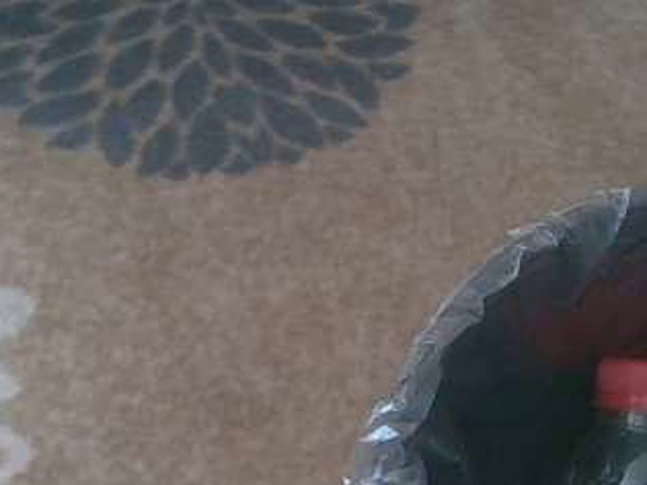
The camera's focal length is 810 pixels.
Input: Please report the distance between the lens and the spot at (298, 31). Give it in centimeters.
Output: 67.5 cm from the camera.
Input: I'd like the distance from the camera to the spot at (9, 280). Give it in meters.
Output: It's about 0.521 m away.
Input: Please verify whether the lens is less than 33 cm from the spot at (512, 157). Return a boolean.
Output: false
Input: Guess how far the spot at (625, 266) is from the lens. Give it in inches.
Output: Looks like 8.8 in.
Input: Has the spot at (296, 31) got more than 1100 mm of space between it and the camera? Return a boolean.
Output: false
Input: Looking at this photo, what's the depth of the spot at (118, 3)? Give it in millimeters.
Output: That's 669 mm.
